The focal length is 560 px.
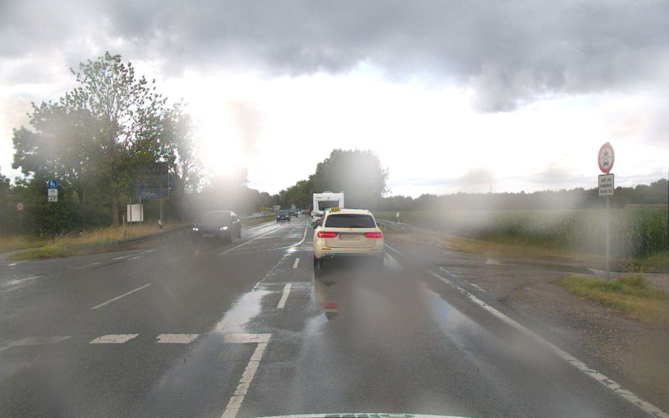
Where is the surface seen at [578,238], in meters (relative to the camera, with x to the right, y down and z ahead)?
(10.75, 1.39, 25.36)

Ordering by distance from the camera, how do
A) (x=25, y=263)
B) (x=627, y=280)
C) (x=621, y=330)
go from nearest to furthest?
(x=621, y=330) < (x=627, y=280) < (x=25, y=263)

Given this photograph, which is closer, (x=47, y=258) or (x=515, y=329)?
(x=515, y=329)

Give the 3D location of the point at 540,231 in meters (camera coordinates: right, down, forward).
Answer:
(9.82, 1.22, 27.59)

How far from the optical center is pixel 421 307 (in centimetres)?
869

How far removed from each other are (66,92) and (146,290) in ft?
110

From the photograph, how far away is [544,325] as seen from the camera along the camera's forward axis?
750 centimetres

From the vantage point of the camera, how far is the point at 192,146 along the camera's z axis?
56.4 meters

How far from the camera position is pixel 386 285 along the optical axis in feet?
36.5

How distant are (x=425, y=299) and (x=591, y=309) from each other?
263cm

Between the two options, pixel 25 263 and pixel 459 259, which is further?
pixel 25 263

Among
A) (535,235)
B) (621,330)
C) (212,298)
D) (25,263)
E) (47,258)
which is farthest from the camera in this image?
(535,235)

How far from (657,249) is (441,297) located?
51.6 ft

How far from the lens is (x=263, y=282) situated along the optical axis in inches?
446

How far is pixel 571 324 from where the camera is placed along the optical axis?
770 cm

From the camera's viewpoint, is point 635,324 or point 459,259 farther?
point 459,259

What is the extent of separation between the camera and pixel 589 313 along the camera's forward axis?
341 inches

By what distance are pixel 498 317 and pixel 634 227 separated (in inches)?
634

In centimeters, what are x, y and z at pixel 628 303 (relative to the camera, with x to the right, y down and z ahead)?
(482, 157, 942)

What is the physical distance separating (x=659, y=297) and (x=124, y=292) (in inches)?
403

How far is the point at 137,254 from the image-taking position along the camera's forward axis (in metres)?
20.8

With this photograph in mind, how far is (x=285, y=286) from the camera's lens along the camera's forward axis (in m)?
10.7

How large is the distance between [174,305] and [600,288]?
8079mm
